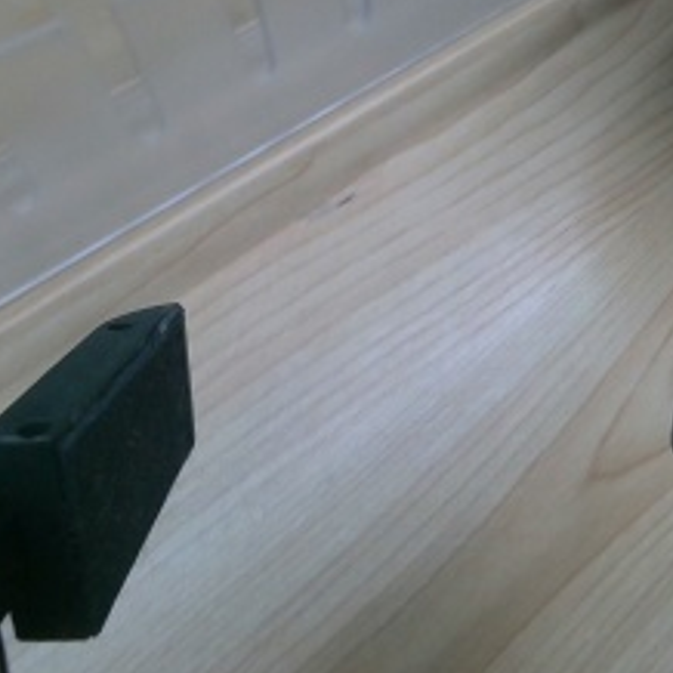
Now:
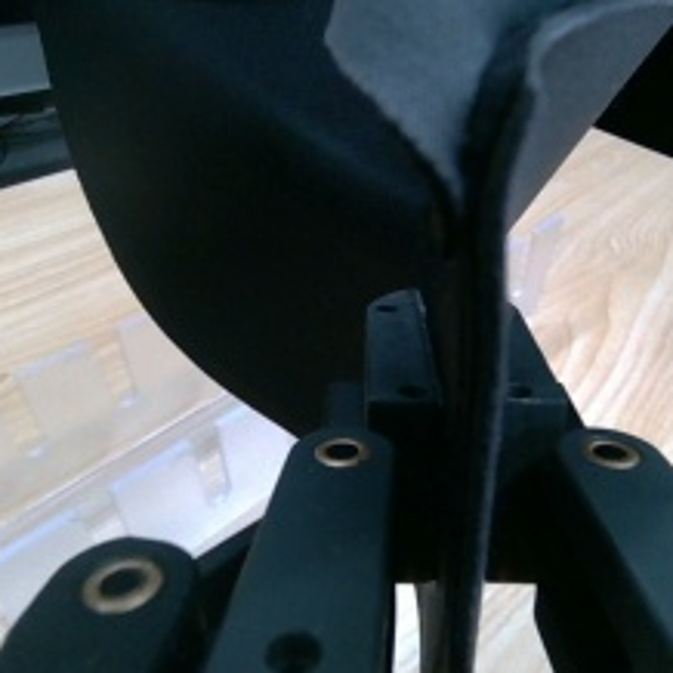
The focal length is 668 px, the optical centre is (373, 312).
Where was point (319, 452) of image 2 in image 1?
on the gripper
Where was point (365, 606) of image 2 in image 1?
on the gripper
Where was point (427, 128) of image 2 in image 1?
moved
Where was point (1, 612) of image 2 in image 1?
out of view
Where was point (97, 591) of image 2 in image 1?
on the gripper
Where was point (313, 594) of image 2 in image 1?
on the gripper
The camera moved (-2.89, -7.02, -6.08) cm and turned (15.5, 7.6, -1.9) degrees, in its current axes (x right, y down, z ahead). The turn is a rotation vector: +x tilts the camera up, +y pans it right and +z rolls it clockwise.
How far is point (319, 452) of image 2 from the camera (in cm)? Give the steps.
Match in image 1: it moves with the camera, so can't triangulate
Depth by eye ≈ 7.4 cm
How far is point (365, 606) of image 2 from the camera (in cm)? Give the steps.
Match in image 1: it moves with the camera, so can't triangulate
Depth by eye ≈ 5.2 cm
